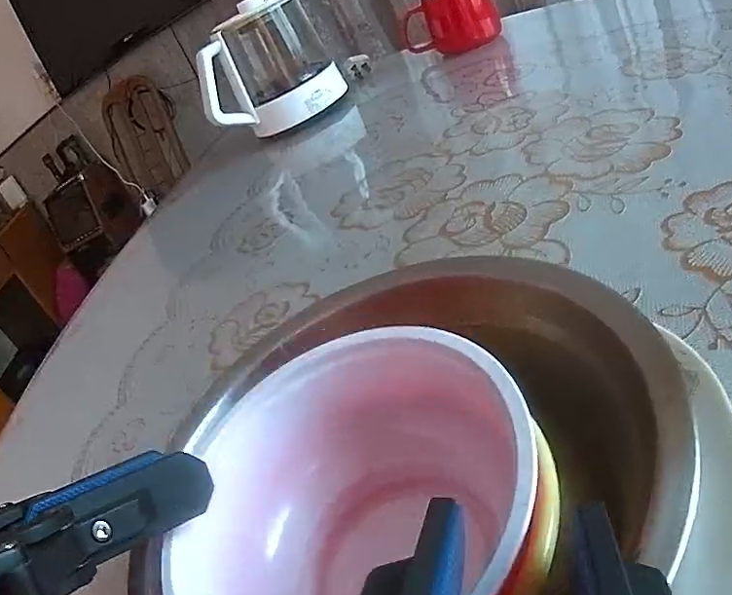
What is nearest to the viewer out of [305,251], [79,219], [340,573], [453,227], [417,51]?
[340,573]

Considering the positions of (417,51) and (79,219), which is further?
(79,219)

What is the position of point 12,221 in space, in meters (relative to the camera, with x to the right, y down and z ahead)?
(-1.803, -0.410, 2.613)

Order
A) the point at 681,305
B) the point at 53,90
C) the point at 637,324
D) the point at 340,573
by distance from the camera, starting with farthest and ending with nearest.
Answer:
the point at 53,90 > the point at 681,305 > the point at 340,573 > the point at 637,324

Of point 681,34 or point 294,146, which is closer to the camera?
point 681,34

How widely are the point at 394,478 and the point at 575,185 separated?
0.24 metres

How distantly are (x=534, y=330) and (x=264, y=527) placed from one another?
0.349ft

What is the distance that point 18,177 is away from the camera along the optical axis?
268.4cm

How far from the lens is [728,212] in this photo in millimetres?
267

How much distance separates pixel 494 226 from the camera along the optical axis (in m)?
0.35

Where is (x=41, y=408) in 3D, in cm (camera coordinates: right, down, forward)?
(-30.8, 9.1, 49.2)

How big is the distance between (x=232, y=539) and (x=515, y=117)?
0.41 m

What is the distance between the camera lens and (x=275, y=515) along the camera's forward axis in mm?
185

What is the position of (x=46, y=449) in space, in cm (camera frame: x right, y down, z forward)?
(-26.7, 11.1, 42.7)

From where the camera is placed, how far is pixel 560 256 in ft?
0.99

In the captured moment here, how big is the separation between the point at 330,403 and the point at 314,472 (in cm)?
2.4

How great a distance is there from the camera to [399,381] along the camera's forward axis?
184mm

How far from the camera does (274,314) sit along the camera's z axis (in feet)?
1.29

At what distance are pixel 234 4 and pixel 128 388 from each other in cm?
192.2

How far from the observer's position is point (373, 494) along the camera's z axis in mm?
195

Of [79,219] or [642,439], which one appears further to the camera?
[79,219]

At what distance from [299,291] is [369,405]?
0.22 meters

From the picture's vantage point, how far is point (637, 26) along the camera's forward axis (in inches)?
21.46
